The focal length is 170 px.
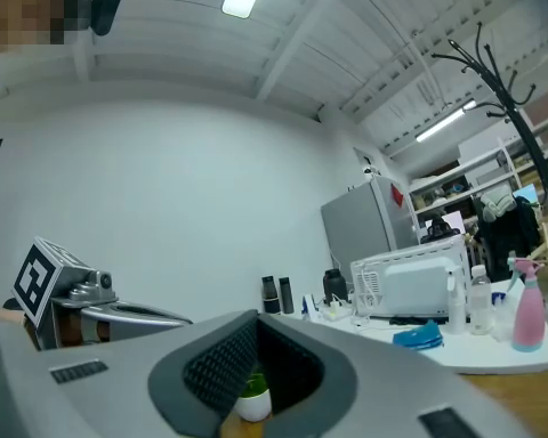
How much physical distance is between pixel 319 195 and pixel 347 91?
1.53 m

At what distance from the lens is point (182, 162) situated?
100.2cm

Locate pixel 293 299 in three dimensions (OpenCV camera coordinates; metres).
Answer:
(0.144, 0.545, 1.103)

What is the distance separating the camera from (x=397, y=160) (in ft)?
10.84

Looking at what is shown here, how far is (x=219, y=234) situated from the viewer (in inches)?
38.92

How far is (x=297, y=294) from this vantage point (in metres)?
1.13

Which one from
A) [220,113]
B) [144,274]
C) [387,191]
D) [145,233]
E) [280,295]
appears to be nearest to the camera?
[144,274]

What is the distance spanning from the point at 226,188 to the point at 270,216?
1.166 feet

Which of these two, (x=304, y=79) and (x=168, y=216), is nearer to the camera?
(x=168, y=216)

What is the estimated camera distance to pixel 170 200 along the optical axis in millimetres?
896

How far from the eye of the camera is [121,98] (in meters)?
0.89

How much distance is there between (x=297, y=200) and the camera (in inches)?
55.22

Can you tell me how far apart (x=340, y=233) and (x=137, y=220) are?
139.1cm

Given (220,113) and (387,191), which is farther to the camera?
(220,113)

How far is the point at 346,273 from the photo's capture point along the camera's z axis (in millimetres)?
1279

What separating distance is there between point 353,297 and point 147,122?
169.4 centimetres

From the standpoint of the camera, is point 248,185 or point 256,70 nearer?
point 248,185

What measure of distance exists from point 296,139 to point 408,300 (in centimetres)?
162.6

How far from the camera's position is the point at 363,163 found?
6.015ft

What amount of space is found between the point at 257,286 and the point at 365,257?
30.64 inches

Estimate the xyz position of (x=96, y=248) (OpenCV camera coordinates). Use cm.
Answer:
(-90.1, 14.1, 60.7)

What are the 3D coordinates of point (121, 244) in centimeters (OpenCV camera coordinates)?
(-78.5, 12.7, 68.6)

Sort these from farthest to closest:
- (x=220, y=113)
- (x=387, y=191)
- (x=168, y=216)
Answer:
(x=220, y=113) → (x=387, y=191) → (x=168, y=216)
